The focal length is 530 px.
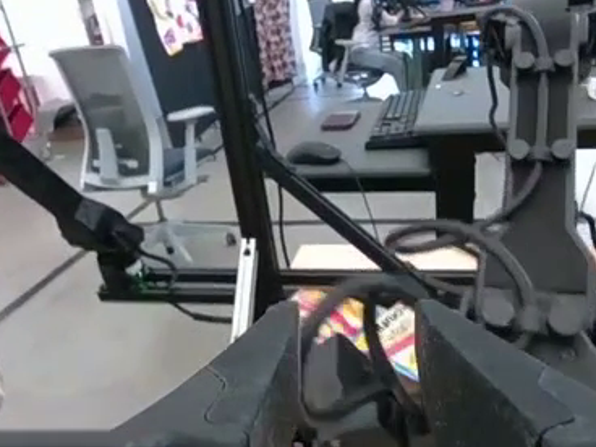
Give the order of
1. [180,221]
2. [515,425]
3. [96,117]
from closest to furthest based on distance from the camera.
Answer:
[515,425], [96,117], [180,221]

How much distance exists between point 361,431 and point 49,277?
9.657 ft

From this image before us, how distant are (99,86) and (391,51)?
7.560 ft

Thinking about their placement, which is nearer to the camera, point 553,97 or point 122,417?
point 553,97

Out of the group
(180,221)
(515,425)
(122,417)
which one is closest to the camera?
(515,425)

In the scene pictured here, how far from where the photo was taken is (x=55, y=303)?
2.567 meters

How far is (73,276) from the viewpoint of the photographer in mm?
2819

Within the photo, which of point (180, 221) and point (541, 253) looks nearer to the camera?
point (541, 253)

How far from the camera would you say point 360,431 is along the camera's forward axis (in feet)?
0.766

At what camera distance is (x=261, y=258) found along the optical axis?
0.723m

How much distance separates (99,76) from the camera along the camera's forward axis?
234.2cm

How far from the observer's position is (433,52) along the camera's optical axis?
12.646 ft

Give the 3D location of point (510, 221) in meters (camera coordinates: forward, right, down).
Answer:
(0.311, 0.128, -0.001)

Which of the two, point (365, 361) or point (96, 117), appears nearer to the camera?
point (365, 361)

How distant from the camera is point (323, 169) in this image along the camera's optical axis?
107.3 centimetres

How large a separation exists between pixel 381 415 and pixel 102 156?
8.082 ft

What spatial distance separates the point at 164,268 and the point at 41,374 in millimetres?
1536

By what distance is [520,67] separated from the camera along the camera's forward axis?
0.336 m

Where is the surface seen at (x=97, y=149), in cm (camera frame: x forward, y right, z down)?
(247.2, -93.1, -34.2)

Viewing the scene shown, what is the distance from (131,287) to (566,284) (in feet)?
2.203

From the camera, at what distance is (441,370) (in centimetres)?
8.9

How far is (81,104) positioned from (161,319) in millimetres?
1044

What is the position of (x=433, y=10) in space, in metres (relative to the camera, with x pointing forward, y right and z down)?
(3.809, 0.990, -1.553)
